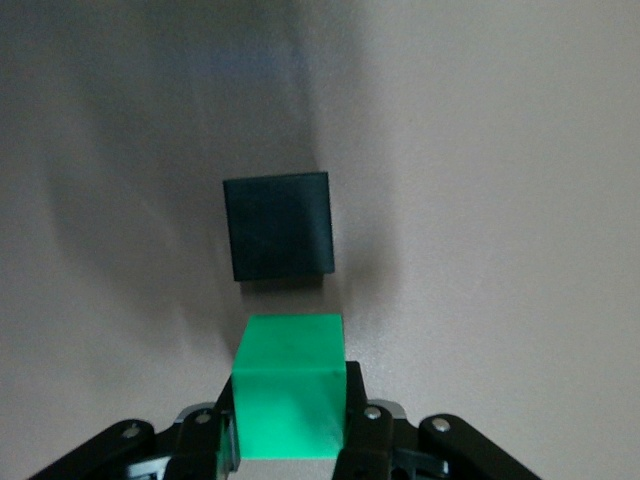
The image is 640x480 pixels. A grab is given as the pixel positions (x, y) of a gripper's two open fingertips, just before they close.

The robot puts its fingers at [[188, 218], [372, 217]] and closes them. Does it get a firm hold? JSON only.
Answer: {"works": true}

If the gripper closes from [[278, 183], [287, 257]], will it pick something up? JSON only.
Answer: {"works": false, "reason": "too_narrow"}

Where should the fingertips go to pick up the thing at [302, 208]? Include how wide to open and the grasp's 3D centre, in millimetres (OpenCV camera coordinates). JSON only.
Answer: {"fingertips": [[209, 224], [354, 214]], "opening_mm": 57, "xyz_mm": [-16, -9, 154]}

